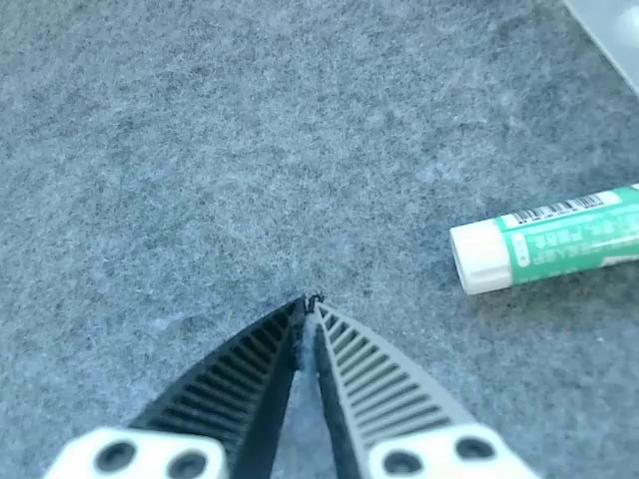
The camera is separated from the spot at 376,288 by 143 mm.
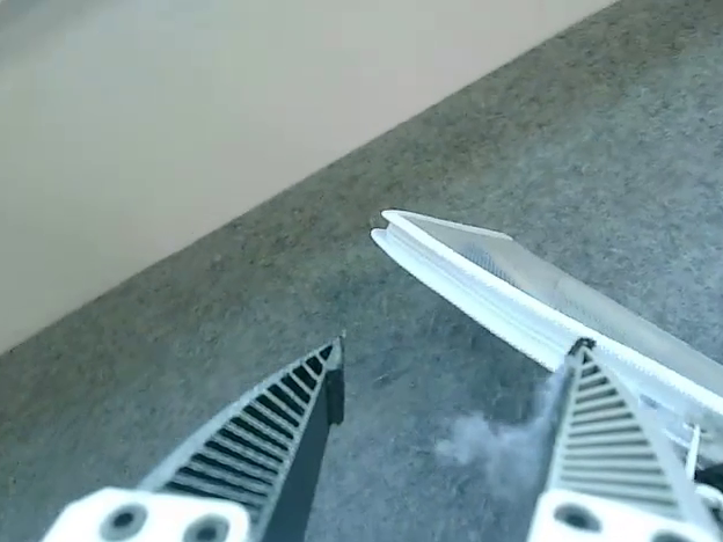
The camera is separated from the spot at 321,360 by 122 mm.
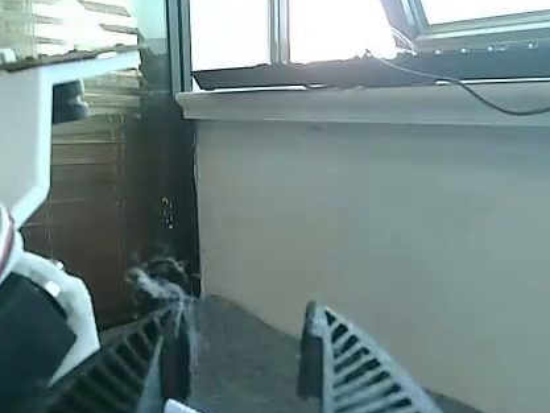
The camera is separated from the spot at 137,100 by 718 mm.
